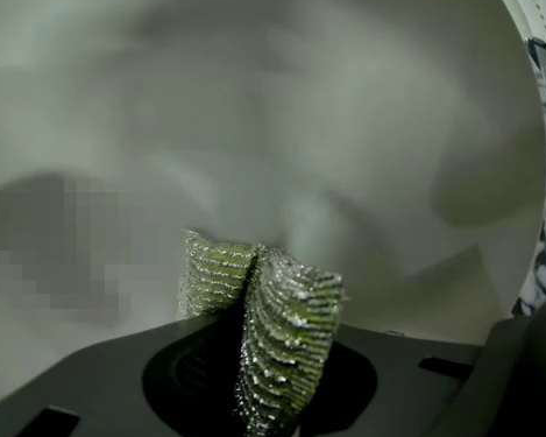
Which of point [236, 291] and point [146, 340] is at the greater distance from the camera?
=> point [236, 291]
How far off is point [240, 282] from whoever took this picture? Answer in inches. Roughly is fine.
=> 4 inches
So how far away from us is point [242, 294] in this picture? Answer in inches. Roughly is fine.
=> 4 inches
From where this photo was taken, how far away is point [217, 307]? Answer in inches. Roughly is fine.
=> 4 inches
